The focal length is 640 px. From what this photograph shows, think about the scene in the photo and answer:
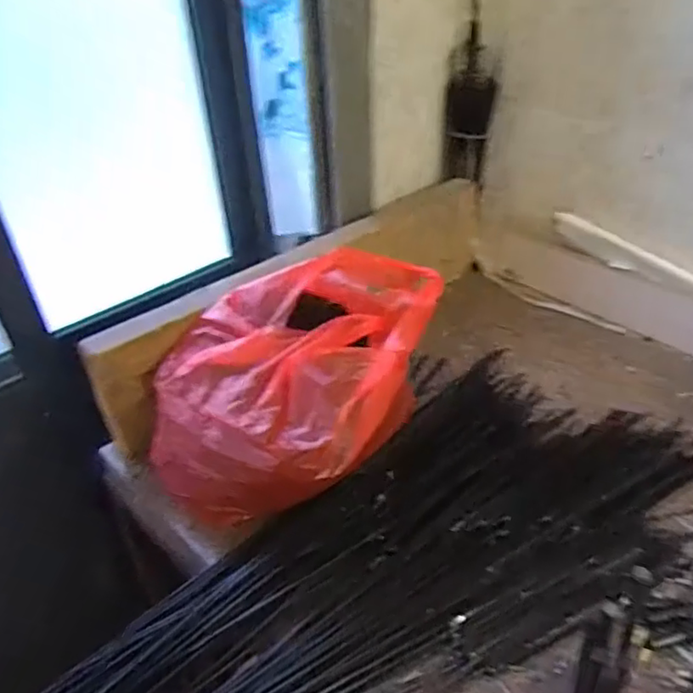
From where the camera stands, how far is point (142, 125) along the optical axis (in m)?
1.01

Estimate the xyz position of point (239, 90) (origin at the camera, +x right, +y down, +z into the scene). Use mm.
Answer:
(-159, -372, 984)

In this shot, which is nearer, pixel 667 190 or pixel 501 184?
pixel 667 190

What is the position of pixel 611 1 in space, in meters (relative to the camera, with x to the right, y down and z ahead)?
(0.294, -0.378, 0.757)

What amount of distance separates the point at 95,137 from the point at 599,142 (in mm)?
674

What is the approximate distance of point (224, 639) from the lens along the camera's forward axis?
1.598 ft

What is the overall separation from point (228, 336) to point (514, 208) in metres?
0.49

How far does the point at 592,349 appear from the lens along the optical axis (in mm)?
819

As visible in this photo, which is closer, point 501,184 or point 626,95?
point 626,95

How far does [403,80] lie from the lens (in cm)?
83.9

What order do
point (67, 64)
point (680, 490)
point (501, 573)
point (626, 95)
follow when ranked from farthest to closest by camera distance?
point (67, 64) → point (626, 95) → point (680, 490) → point (501, 573)

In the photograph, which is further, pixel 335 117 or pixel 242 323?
pixel 335 117

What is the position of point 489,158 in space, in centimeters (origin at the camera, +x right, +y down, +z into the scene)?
(20.1, -25.9, 93.3)

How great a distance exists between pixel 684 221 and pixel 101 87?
0.78 meters

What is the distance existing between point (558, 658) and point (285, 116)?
0.79 metres

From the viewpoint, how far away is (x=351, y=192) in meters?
0.84

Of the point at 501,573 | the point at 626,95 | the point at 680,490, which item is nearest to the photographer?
the point at 501,573

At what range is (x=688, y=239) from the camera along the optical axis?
78.8cm

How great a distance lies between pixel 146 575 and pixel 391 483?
37.4cm

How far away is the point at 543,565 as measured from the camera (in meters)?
0.54

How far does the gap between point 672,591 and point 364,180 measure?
1.933 feet

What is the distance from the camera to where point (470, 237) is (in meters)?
0.96

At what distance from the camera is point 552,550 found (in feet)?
1.79
